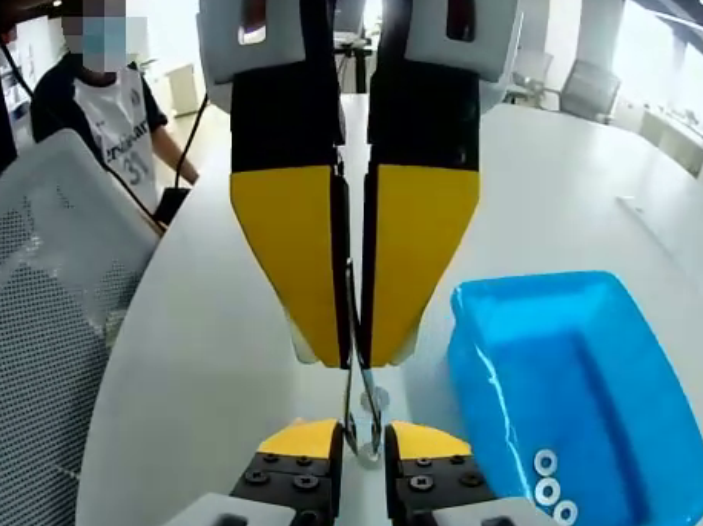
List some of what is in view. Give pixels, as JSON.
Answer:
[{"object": "tweezers", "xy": [350, 420]}]

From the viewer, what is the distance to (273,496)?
0.196 feet

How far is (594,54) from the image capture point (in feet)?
7.35

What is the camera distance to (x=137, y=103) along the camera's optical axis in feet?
2.02

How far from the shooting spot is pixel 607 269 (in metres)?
0.24

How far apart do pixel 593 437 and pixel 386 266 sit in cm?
17.8

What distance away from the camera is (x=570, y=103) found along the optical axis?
1837 mm

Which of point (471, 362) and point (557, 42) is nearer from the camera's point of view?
point (471, 362)

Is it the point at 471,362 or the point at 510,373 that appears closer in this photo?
the point at 471,362

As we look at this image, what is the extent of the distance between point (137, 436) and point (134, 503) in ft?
0.14

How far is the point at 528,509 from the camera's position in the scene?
0.05 meters

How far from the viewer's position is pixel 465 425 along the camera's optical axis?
0.15 m

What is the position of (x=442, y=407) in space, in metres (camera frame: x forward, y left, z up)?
(0.160, -0.049, -0.079)

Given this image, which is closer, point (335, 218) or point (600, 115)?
point (335, 218)

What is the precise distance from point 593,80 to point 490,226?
2.53 m

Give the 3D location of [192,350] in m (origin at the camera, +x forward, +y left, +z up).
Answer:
(0.191, 0.105, -0.056)

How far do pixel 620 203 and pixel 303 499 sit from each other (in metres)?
0.49

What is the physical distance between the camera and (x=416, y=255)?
64mm
